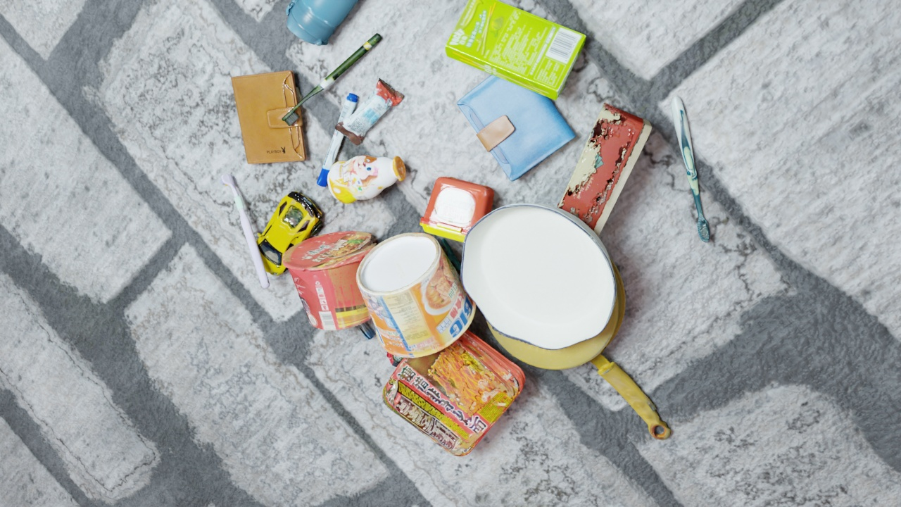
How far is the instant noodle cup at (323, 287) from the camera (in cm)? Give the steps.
Opposite edges: (329, 233), (329, 330)
True size ≈ 14.3 cm
Size in the image = 330 − 233 = 97 px
Focal length ≈ 650 px
Distance = focal length × true size ÷ size in the image = 650 × 14.3 ÷ 97 = 95.8 cm
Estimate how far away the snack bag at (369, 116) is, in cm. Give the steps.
Opposite edges: (392, 88), (346, 137)
True size ≈ 9.5 cm
Size in the image = √((392 − 346)² + (137 − 88)²) = 67 px
Distance = focal length × true size ÷ size in the image = 650 × 9.5 ÷ 67 = 92.2 cm
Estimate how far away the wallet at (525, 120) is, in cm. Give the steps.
Opposite edges: (486, 79), (544, 159)
True size ≈ 13.1 cm
Size in the image = √((544 − 486)² + (159 − 79)²) = 99 px
Distance = focal length × true size ÷ size in the image = 650 × 13.1 ÷ 99 = 86.0 cm
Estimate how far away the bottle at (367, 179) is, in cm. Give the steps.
Opposite edges: (327, 184), (405, 169)
True size ≈ 11.4 cm
Size in the image = √((405 − 327)² + (184 − 169)²) = 79 px
Distance = focal length × true size ÷ size in the image = 650 × 11.4 ÷ 79 = 93.8 cm
